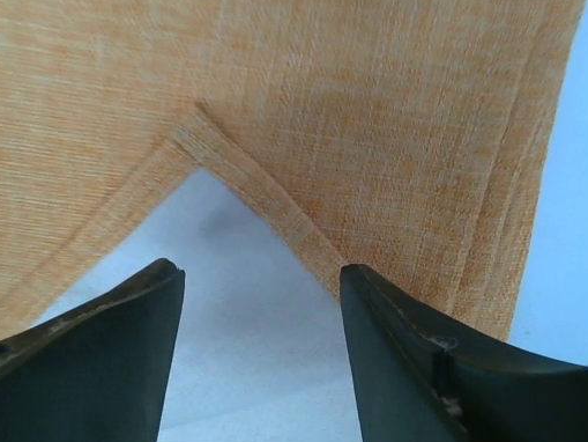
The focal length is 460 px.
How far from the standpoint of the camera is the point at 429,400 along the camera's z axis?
73 mm

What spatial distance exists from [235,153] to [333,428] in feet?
0.46

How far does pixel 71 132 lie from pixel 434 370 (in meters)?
0.15

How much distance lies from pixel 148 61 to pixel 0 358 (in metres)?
0.12

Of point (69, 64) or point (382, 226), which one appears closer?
point (69, 64)

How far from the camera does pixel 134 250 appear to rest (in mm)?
177

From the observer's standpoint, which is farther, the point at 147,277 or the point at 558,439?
the point at 147,277

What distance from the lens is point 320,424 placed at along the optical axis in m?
0.22

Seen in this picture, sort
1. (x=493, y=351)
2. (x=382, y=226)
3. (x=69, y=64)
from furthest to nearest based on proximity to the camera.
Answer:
(x=382, y=226) → (x=69, y=64) → (x=493, y=351)

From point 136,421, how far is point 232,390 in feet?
0.35

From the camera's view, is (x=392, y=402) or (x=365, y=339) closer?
(x=392, y=402)

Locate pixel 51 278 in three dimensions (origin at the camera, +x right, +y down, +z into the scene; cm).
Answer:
(-9.9, 2.4, 18.0)

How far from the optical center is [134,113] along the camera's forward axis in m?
0.17

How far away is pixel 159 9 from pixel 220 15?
0.02m

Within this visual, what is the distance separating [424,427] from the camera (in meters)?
0.07

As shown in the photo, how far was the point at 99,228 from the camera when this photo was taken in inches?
6.96

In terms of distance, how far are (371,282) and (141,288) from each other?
0.06 metres

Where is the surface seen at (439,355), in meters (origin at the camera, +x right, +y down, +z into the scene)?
(0.023, 0.021, 0.073)

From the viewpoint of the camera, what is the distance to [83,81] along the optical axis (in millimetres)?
160

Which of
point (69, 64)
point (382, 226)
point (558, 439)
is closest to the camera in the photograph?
point (558, 439)

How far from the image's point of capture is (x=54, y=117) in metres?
0.16

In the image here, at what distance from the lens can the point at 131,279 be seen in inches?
4.72

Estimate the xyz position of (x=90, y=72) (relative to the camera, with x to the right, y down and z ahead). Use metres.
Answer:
(-0.073, -0.054, 0.159)
